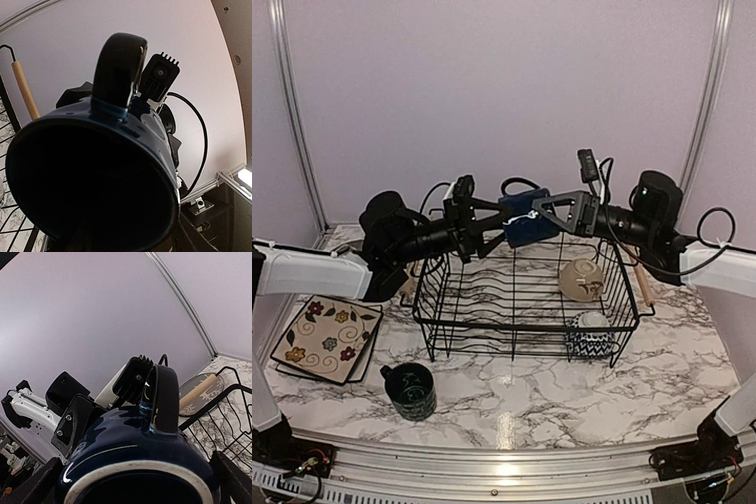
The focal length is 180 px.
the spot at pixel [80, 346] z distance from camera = 73 cm
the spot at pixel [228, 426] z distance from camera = 44 cm
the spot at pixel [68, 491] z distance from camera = 6 cm
